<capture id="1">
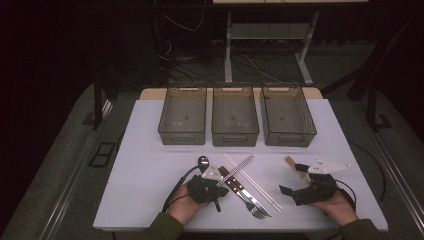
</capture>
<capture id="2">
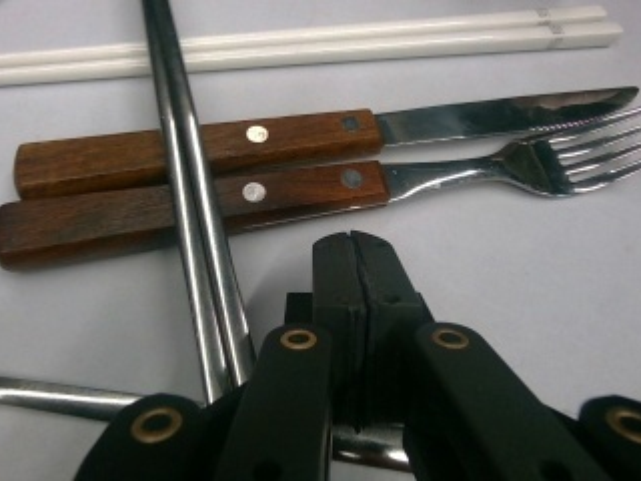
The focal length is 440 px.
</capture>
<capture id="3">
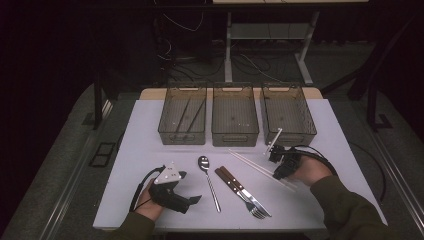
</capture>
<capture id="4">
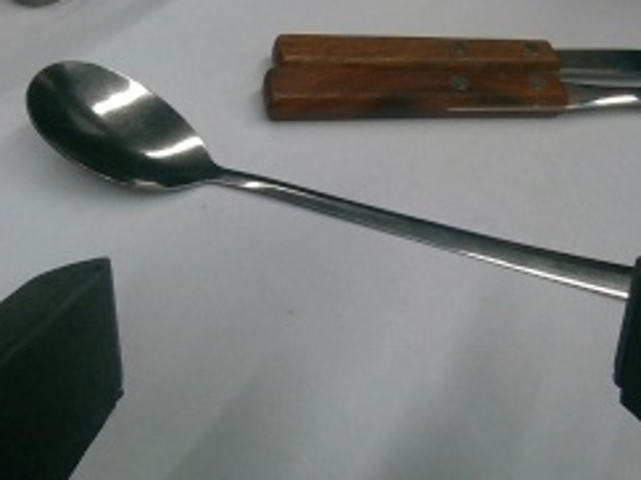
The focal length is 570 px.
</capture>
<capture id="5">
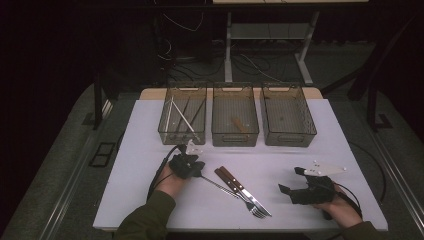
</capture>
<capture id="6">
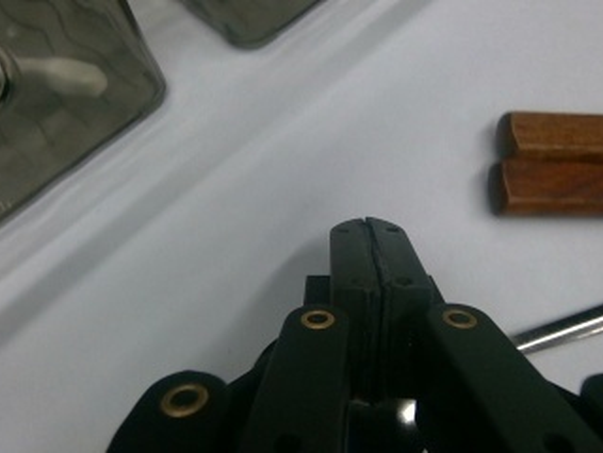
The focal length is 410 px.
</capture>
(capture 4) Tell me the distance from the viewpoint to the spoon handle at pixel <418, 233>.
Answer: 6.3 in from the camera.
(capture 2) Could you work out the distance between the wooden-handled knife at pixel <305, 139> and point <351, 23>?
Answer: 2.7 in or so.
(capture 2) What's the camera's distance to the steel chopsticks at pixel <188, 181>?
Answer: About 4.3 in from the camera.
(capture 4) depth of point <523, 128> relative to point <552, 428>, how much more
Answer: That's about 2.3 in.
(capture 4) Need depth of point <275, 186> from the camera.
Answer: The depth is 6.5 in.
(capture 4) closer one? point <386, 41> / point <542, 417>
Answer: The nearer one is point <542, 417>.
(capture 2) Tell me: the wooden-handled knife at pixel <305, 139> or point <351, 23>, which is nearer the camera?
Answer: It's the wooden-handled knife at pixel <305, 139>.
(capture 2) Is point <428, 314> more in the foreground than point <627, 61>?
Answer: Yes.
